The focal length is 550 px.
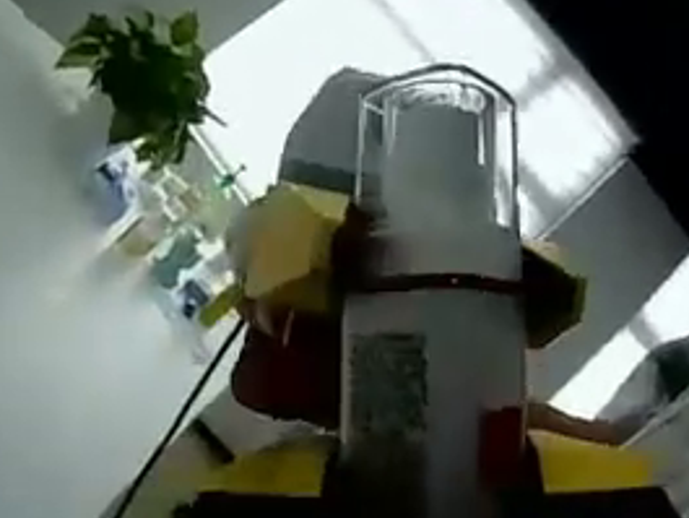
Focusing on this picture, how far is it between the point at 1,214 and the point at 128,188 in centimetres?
45.1

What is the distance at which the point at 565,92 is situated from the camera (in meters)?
2.693

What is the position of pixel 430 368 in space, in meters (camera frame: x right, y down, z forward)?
(0.015, 0.019, 0.094)

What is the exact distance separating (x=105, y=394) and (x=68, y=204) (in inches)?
16.08

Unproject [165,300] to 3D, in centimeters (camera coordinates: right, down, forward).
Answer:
(-33.7, 8.3, 99.2)

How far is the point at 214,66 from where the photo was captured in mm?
2546

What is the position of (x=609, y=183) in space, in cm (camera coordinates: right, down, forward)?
(144.3, -39.0, 272.9)

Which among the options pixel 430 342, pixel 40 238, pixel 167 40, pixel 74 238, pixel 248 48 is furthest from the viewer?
pixel 248 48

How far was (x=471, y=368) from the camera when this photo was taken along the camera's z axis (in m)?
0.093

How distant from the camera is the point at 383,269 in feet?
0.321

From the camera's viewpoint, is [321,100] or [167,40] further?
[167,40]

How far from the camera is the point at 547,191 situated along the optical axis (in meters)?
2.701

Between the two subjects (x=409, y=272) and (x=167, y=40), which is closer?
(x=409, y=272)

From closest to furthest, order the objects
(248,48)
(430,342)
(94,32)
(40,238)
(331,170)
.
1. (430,342)
2. (331,170)
3. (40,238)
4. (94,32)
5. (248,48)

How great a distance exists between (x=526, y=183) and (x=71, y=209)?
7.658ft

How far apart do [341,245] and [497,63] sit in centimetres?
285.8

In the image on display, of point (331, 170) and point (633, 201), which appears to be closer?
point (331, 170)

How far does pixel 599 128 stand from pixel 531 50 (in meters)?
0.577

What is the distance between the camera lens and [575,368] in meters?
2.727

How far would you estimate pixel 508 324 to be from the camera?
0.096 m

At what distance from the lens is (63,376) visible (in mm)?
515

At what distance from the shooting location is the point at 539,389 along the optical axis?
2710mm
